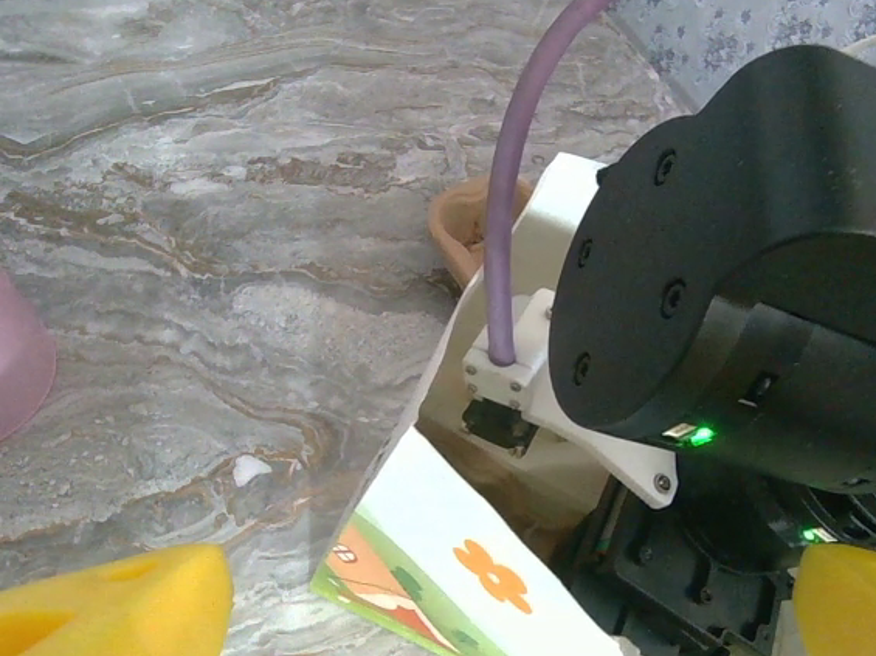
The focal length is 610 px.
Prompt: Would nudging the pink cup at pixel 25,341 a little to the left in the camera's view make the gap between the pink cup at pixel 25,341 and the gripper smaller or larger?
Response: Larger.

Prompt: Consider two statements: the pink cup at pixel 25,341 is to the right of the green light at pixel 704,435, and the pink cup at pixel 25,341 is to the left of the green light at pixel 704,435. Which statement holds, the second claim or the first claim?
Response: The second claim.

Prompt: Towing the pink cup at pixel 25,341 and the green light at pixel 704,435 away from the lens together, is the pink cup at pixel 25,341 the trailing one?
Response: No.

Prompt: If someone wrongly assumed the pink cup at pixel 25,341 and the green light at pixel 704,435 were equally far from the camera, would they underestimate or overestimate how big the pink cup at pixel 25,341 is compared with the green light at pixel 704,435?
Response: Underestimate.

